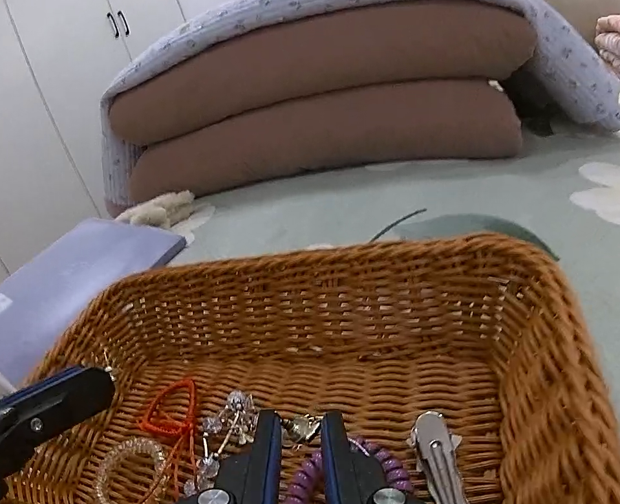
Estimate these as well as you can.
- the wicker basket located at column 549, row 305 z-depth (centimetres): 14.3
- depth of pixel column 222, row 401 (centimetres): 20.6
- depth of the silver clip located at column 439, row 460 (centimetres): 13.4
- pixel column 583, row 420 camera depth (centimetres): 9.3
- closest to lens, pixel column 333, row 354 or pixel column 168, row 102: pixel column 333, row 354
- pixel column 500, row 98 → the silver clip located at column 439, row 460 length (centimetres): 45.9
